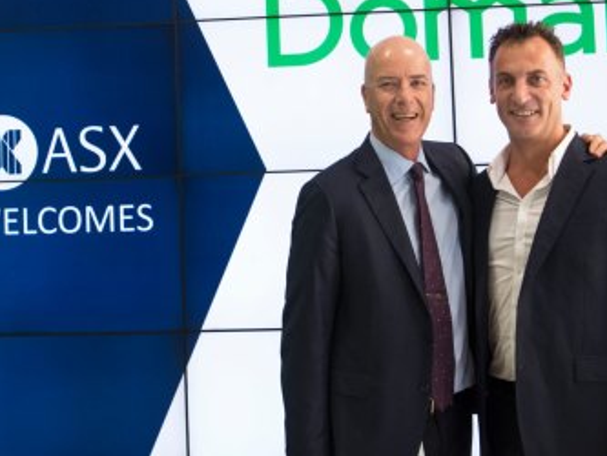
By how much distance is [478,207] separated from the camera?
2327 mm

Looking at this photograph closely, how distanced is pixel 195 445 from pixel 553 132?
2283 mm

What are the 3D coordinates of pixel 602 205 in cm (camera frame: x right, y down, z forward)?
(65, -5, 211)

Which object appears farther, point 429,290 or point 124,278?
point 124,278

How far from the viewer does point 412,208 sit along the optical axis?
2251 mm

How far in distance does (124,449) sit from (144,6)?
6.14 ft

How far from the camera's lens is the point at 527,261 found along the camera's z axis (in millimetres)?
2126

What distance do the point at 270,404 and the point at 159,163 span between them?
43.5 inches

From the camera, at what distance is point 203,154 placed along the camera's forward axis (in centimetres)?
392

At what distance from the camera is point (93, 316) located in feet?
12.9

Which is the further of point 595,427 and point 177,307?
point 177,307

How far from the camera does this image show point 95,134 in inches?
155

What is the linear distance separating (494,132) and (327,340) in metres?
2.00

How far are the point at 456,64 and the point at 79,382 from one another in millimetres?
2057

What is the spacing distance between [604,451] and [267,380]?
196 cm

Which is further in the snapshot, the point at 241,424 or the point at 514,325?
the point at 241,424

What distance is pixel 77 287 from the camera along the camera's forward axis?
393cm

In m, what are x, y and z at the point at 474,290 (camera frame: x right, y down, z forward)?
(0.40, 0.15, 2.26)

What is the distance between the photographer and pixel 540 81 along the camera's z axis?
2.19m

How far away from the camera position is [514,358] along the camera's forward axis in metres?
2.15

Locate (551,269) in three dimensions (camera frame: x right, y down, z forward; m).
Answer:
(0.54, 0.09, 2.11)
